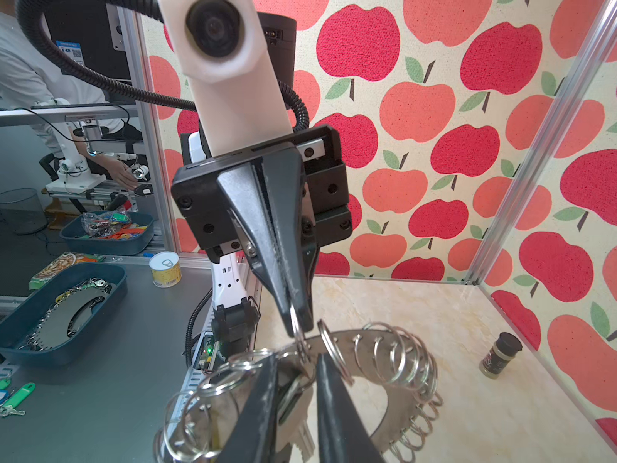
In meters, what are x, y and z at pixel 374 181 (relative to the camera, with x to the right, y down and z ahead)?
(0.188, -0.136, 0.747)

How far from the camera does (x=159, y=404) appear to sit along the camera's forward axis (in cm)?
49.0

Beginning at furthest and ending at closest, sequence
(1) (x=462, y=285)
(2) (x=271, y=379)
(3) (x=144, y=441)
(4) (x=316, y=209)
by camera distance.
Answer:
(1) (x=462, y=285) → (3) (x=144, y=441) → (4) (x=316, y=209) → (2) (x=271, y=379)

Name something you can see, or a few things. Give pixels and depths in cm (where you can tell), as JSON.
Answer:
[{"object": "grey disc", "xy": [395, 401], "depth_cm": 13.0}, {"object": "silver key", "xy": [289, 397]}]

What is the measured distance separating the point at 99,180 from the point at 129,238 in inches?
20.94

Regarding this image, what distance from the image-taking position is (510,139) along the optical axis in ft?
2.33

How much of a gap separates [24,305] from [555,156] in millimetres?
1316

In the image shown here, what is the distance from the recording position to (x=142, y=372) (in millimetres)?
530

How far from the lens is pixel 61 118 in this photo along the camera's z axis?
0.65 metres

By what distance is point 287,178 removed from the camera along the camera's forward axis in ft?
0.41

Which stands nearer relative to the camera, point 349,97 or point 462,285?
point 349,97

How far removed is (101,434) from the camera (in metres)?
0.44

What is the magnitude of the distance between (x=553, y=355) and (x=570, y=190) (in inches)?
15.20

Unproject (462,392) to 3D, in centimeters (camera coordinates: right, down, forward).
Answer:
(33.2, 32.5, 59.0)

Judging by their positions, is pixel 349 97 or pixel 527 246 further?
pixel 527 246

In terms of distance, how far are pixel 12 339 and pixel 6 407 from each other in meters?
0.13

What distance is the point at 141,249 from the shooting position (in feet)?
2.70

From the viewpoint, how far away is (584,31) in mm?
595
